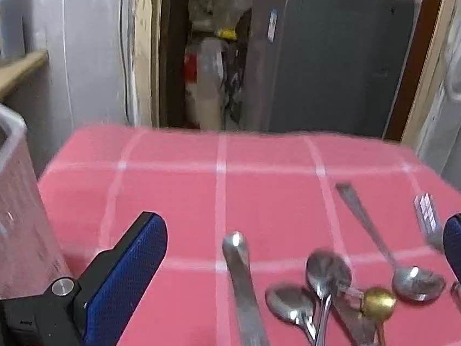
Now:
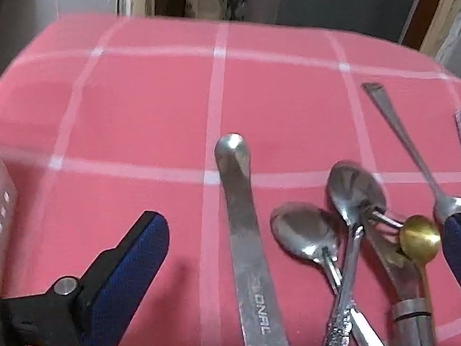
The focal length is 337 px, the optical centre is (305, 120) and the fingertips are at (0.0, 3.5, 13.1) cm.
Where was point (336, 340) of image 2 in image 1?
out of view
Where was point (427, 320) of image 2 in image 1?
out of view
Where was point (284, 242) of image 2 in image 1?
[275, 310]
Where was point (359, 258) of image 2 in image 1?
[329, 320]
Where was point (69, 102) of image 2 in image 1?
[106, 209]
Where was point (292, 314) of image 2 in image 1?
out of view
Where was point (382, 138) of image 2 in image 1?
[351, 228]
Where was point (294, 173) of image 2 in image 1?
[281, 260]
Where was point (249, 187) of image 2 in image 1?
[249, 272]
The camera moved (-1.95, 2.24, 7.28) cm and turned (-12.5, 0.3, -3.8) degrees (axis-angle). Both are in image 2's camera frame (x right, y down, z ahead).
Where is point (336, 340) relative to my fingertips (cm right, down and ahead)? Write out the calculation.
In image 1: out of view, so can't triangulate
Depth ≈ 12.9 cm
Right of the camera ≈ 1.4 cm
Down from the camera ≈ 10.0 cm
From the fingertips = (right, down, depth) − fingertips = (1.4, 10.0, 12.9) − (0.0, 3.5, 13.1) = (1.4, 6.5, -0.2) cm
Between the fingers? no
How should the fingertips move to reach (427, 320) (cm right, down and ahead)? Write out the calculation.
In image 1: out of view, so can't triangulate
Depth ≈ 12.9 cm
Right of the camera ≈ 5.7 cm
Down from the camera ≈ 9.3 cm
From the fingertips = (right, down, depth) − fingertips = (5.7, 9.3, 12.9) − (0.0, 3.5, 13.1) = (5.7, 5.8, -0.2) cm
Between the fingers? no
